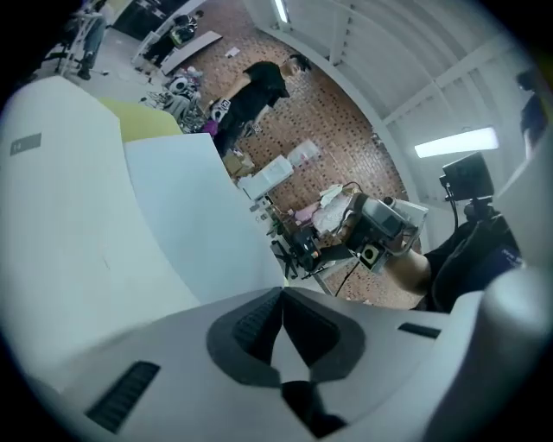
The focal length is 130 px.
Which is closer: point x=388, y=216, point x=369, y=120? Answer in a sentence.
The closer one is point x=388, y=216.
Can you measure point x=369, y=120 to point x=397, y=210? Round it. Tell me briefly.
About 9 ft.
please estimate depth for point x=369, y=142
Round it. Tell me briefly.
Approximately 6 ft.
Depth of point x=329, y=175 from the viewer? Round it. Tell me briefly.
Roughly 7 ft.
